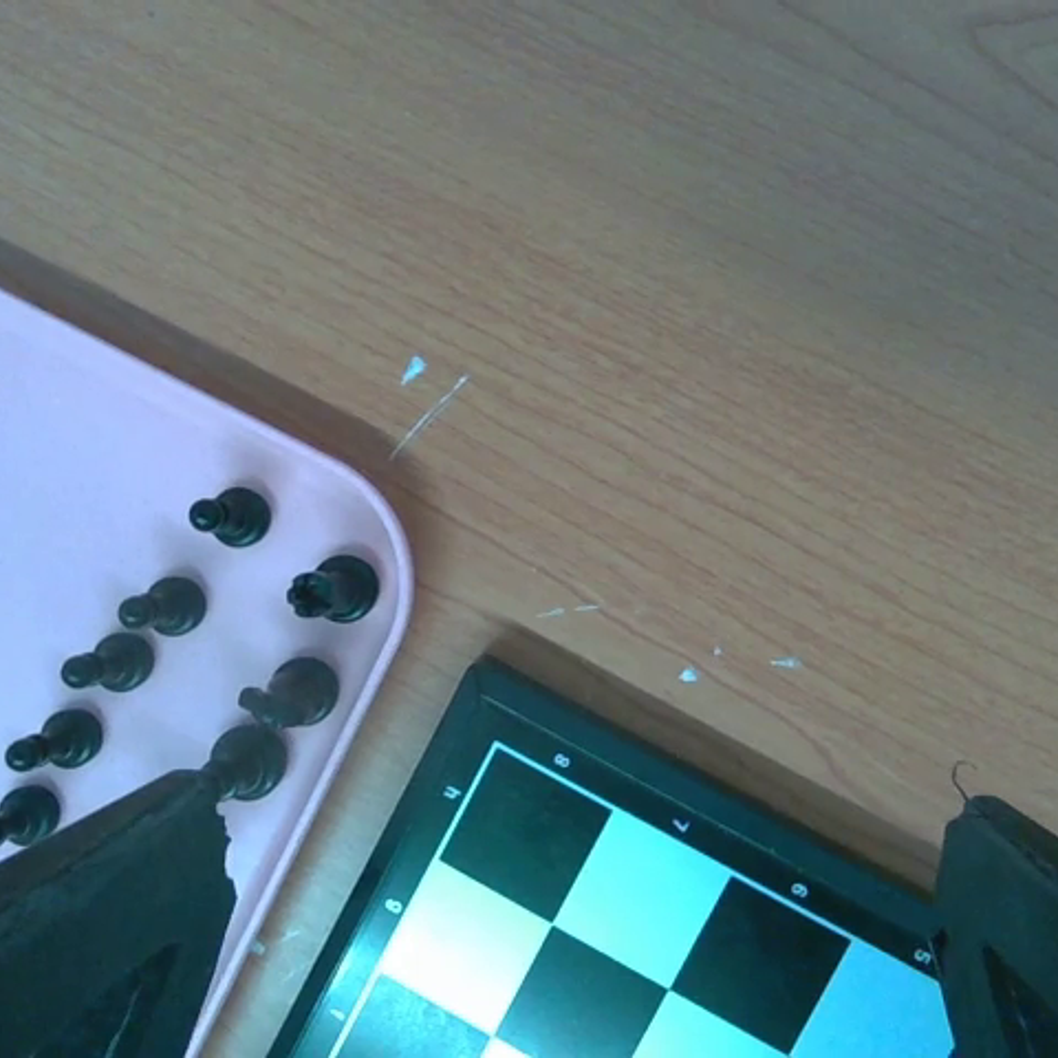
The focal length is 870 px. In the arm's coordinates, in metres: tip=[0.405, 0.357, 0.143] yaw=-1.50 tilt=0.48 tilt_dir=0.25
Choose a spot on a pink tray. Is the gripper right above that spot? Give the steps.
Pink tray: at (40, 497)
Spot straight below the gripper: (637, 672)
Error right in the picture ≈ -0.161 m
Error up in the picture ≈ 0.045 m
Picture right, in the arm's axes = (cos(yaw), sin(yaw)) = (cos(-1.50), sin(-1.50)) = (0.071, -0.997)
Picture up, in the arm's axes = (-sin(yaw), cos(yaw)) = (0.997, 0.071)
Move = error right × picture right + error up × picture up = -0.161 × (0.071, -0.997) + 0.045 × (0.997, 0.071) = (0.033, 0.164) m
Target = tip + move = (0.405, 0.357) + (0.033, 0.164) = (0.438, 0.521) m
Distance to move = √(0.033² + 0.164²) = 0.167 m
Lined up (within 0.02 m)? 0.167 ≥ 0.02, so no
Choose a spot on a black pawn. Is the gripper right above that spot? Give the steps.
Black pawn: at (71, 739)
Spot straight below the gripper: (637, 672)
Error right in the picture ≈ -0.147 m
Error up in the picture ≈ -0.019 m
Picture right, in the arm's axes = (cos(yaw), sin(yaw)) = (cos(-1.50), sin(-1.50)) = (0.071, -0.997)
Picture up, in the arm's axes = (-sin(yaw), cos(yaw)) = (0.997, 0.071)
Move = error right × picture right + error up × picture up = -0.147 × (0.071, -0.997) + (-0.019) × (0.997, 0.071) = (-0.029, 0.145) m
Target = tip + move = (0.405, 0.357) + (-0.029, 0.145) = (0.376, 0.502) m
Distance to move = √((-0.029)² + 0.145²) = 0.148 m
Lined up (within 0.02 m)? 0.148 ≥ 0.02, so no
